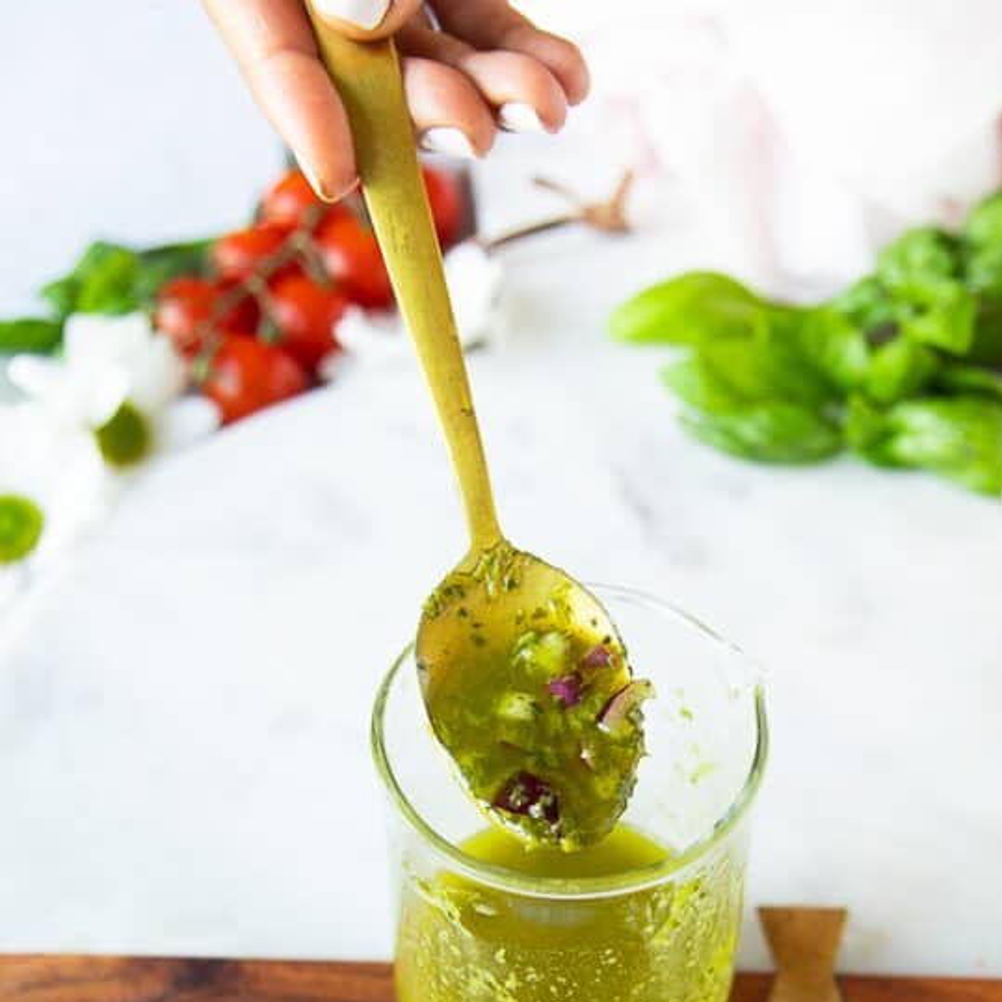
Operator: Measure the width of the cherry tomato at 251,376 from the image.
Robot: 2.7 centimetres.
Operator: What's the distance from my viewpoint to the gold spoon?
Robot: 56.7 centimetres.
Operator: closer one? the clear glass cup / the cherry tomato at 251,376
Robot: The clear glass cup.
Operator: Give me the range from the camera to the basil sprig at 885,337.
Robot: 74.0 centimetres.
